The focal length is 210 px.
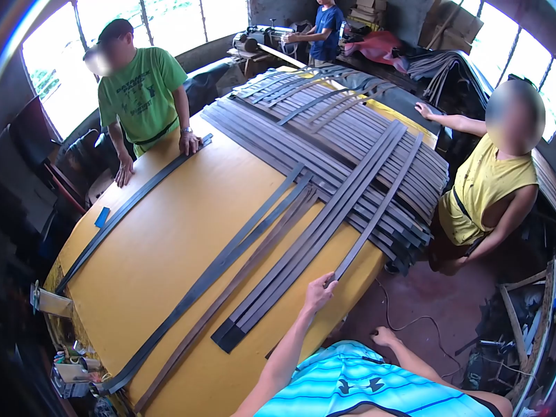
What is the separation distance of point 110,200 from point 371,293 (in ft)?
5.489

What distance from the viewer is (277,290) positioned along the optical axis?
635 mm

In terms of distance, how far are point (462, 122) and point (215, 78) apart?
70.35 inches

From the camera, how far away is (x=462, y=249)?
2.234 ft

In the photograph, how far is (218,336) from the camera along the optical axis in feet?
1.889

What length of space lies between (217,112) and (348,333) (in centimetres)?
150.0

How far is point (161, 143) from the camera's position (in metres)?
0.989

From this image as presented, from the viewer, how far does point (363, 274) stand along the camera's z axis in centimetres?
63.6

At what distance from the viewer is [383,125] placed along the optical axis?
887mm

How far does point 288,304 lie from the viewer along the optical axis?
2.018 ft

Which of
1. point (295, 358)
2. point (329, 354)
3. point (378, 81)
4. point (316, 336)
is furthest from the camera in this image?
point (378, 81)

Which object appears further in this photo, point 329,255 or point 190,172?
point 190,172

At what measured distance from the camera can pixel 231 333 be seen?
1.897 ft

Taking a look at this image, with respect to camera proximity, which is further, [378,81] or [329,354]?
[378,81]

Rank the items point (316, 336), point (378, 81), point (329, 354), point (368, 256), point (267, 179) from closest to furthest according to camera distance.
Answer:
point (329, 354)
point (316, 336)
point (368, 256)
point (267, 179)
point (378, 81)

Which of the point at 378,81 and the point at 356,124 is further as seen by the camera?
the point at 378,81

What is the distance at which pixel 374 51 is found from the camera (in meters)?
1.419

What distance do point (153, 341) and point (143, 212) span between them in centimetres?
52.9

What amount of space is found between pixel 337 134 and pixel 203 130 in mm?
672

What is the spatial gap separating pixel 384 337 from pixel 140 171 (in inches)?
49.90

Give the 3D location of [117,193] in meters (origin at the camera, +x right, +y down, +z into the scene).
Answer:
(-0.813, -0.074, 0.848)

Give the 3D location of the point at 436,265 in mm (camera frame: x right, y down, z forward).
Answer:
(812, 298, 854)

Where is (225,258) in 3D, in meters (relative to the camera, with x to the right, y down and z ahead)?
(-0.179, 0.168, 0.693)
